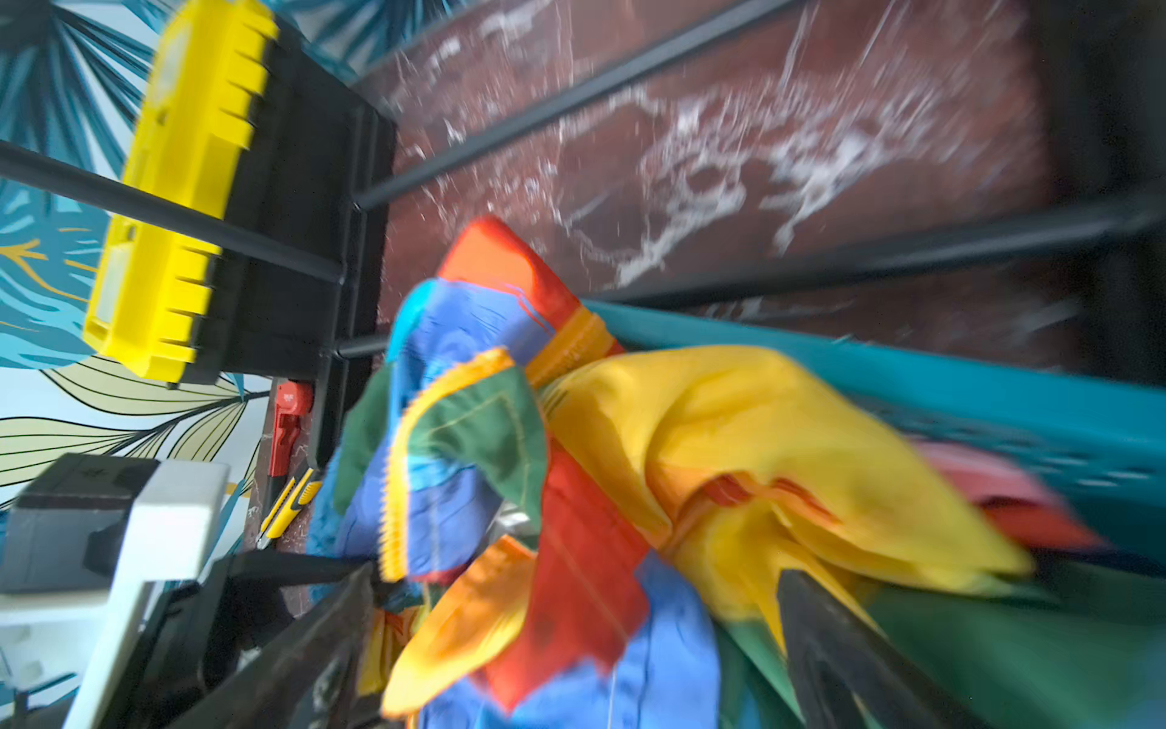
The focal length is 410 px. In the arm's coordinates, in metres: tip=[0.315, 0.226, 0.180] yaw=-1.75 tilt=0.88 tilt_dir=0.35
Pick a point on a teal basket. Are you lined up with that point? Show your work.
Teal basket: pixel (914, 372)
Where the gripper would land if lowered straight down: (614, 575)
Error right in the image ≈ 0.077 m
Error up in the image ≈ 0.052 m
Image right, in the arm's axes = (cos(yaw), sin(yaw)) = (cos(-1.75), sin(-1.75)) = (-0.178, -0.984)
Image up, in the arm's axes = (-sin(yaw), cos(yaw)) = (0.984, -0.178)
Move = error right × image right + error up × image up = 0.077 × (-0.178, -0.984) + 0.052 × (0.984, -0.178) = (0.037, -0.085) m
Goal = tip + move = (0.315, 0.226) + (0.037, -0.085) = (0.352, 0.141) m
Length of the move = √(0.037² + (-0.085)²) = 0.093 m
Lined up (within 0.02 m)? 0.093 ≥ 0.02, so no
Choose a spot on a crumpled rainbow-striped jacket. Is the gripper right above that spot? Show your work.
Crumpled rainbow-striped jacket: pixel (726, 442)
Where the gripper would land if lowered straight down: (614, 575)
Error right in the image ≈ 0.029 m
Error up in the image ≈ 0.034 m
Image right, in the arm's axes = (cos(yaw), sin(yaw)) = (cos(-1.75), sin(-1.75)) = (-0.178, -0.984)
Image up, in the arm's axes = (-sin(yaw), cos(yaw)) = (0.984, -0.178)
Move = error right × image right + error up × image up = 0.029 × (-0.178, -0.984) + 0.034 × (0.984, -0.178) = (0.028, -0.035) m
Goal = tip + move = (0.315, 0.226) + (0.028, -0.035) = (0.343, 0.191) m
Length of the move = √(0.028² + (-0.035)²) = 0.045 m
Lined up (within 0.02 m)? 0.045 ≥ 0.02, so no
